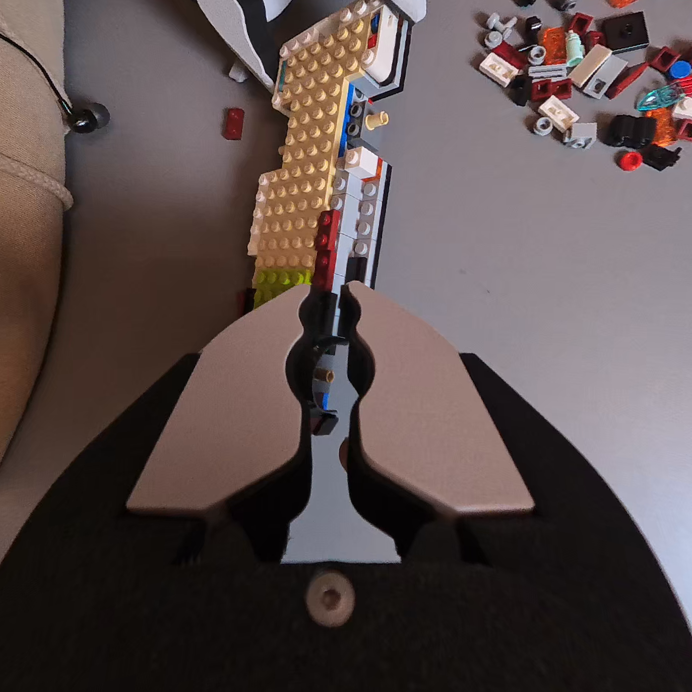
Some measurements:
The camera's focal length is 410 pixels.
Comparing the spot at column 218, row 167 with the spot at column 323, row 191, the object at greater depth is the spot at column 218, row 167.
Given the spot at column 137, row 124 and the spot at column 400, row 318, the farther one from the lens is the spot at column 137, row 124.
The photo places the spot at column 588, row 365 at a depth of 182 millimeters.
By my estimate, the spot at column 522, row 36 is 186 millimeters from the camera.
